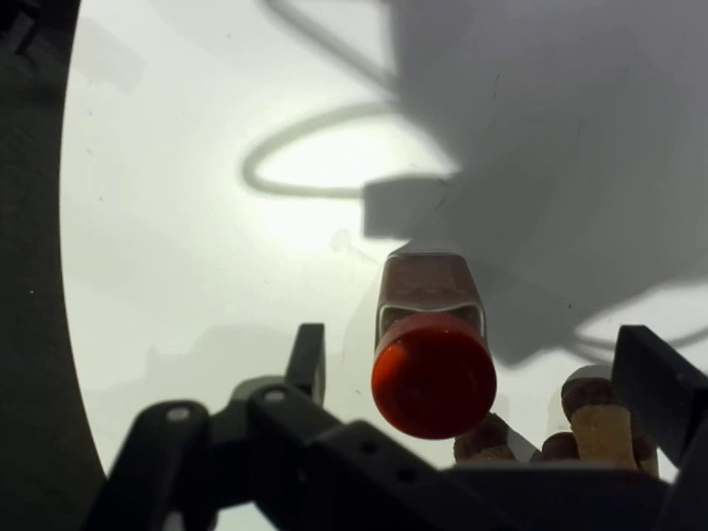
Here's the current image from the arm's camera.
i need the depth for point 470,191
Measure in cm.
Approx. 27.3 cm.
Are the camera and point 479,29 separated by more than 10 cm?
Yes.
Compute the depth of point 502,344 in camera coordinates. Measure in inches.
Approx. 11.5 in.
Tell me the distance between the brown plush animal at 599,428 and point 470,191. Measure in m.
Approx. 0.134 m.
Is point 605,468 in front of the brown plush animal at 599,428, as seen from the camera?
Yes.
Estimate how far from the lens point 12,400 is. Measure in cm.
Approx. 126.2 cm.
